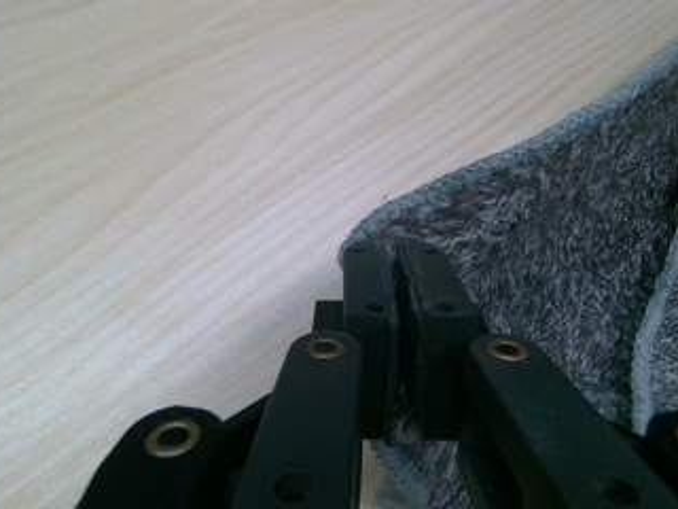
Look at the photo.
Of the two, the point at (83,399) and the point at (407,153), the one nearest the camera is the point at (83,399).
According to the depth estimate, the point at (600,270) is 18.1 cm from the camera.
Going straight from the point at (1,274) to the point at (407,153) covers 16.4 cm.
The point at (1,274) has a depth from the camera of 16.6 cm.
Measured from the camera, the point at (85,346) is 15.5 cm away.
